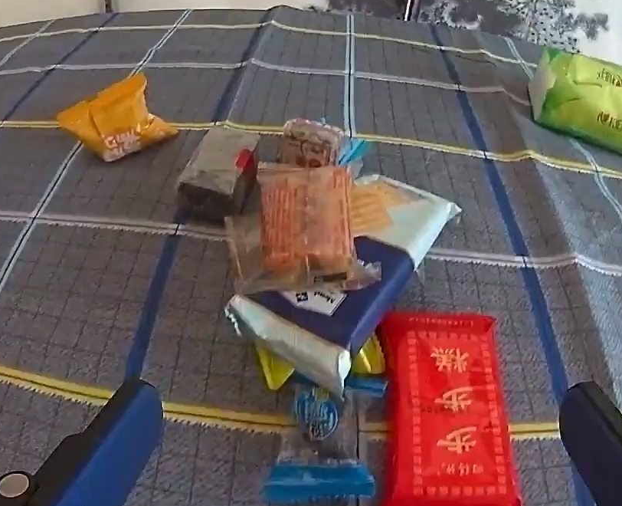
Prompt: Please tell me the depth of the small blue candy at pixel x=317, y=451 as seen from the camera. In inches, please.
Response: about 6.9 in

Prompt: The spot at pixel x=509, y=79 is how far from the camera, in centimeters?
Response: about 45.0 cm

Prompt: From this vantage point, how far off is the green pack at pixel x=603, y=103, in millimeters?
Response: about 348 mm

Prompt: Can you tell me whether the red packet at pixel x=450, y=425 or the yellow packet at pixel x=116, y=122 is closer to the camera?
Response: the red packet

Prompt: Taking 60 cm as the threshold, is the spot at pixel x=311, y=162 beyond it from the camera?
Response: no

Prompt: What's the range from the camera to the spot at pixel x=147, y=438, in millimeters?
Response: about 99 mm

